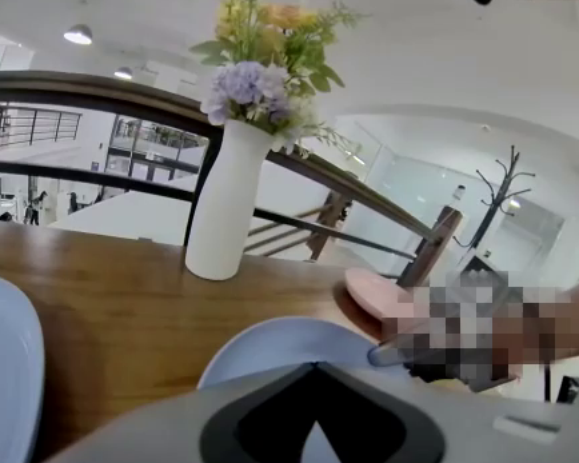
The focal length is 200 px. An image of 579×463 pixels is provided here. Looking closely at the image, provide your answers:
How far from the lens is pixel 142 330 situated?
0.582 ft

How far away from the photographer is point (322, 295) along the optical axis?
39.5 cm

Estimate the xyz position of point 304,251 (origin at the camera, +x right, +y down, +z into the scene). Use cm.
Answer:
(20.5, 26.6, 267.7)

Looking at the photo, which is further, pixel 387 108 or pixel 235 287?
pixel 387 108

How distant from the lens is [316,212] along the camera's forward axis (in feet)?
8.374

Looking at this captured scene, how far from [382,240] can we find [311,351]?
3.884 metres

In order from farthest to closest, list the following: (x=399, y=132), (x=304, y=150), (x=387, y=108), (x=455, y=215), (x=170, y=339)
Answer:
(x=399, y=132) > (x=387, y=108) > (x=455, y=215) > (x=304, y=150) > (x=170, y=339)

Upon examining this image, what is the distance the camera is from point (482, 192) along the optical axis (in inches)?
95.17

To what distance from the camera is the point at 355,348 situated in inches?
8.78

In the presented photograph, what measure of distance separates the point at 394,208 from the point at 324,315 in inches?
30.78

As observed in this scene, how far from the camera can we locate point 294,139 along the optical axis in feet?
0.895

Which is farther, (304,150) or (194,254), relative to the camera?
(304,150)

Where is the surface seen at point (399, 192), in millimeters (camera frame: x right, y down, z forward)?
(2188, -840, 3719)

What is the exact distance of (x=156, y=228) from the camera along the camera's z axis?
1.845 meters

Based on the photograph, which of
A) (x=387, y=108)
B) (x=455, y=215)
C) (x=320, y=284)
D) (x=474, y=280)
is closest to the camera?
(x=474, y=280)

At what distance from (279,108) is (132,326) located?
1.006ft

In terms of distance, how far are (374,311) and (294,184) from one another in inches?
82.29

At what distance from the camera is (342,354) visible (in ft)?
0.733

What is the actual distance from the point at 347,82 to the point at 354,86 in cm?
20.9

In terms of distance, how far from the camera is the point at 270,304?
0.308 meters

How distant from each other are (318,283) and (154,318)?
330 mm

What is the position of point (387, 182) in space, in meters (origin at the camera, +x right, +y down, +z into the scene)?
(2.065, -1.112, 4.011)

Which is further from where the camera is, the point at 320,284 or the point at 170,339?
the point at 320,284
